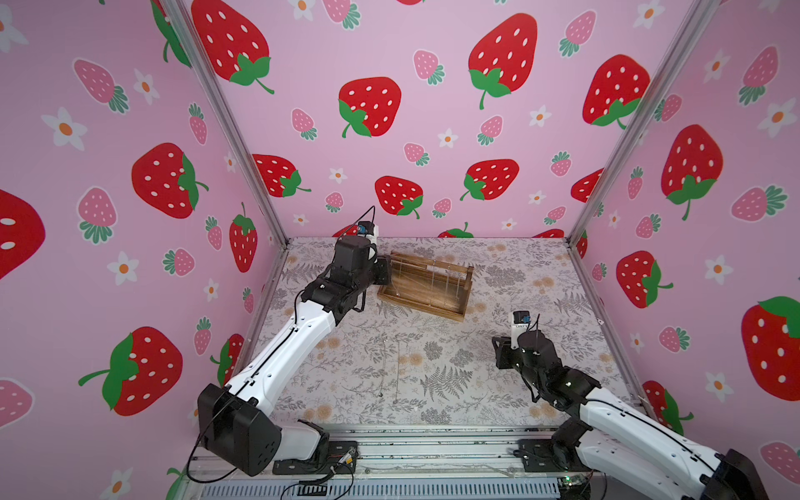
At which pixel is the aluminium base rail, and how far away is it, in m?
(444, 461), 0.753 m
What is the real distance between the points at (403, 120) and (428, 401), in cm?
82.4
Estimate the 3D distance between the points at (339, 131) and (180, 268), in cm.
57.7
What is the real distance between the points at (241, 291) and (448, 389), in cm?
73.0
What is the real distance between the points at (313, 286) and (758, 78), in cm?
94.7
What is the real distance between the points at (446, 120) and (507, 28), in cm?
25.9
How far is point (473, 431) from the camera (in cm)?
82.0
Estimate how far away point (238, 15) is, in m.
0.726
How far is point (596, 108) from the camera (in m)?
0.885
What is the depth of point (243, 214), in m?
1.000
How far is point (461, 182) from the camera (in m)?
1.085
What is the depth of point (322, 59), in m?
0.809
